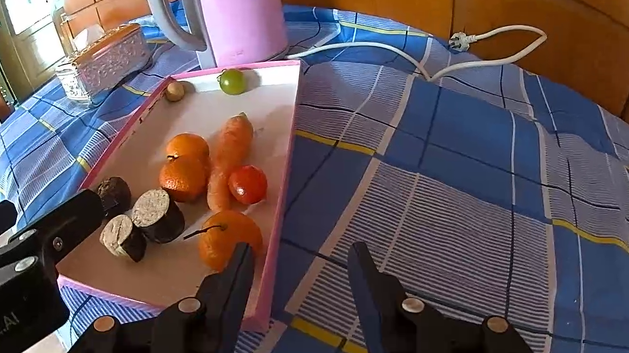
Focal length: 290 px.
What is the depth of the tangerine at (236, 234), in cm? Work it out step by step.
Physical size ≈ 4.0 cm
Edge pixels: (198, 248), (260, 227)
Size in pixels = √((260 − 198)² + (248 − 227)²) = 65 px
Depth = focal length × physical size / size in pixels = 290 × 4.0 / 65 = 17.8 cm
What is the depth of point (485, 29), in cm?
36.7
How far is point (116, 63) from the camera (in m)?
0.427
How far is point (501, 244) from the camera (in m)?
0.179
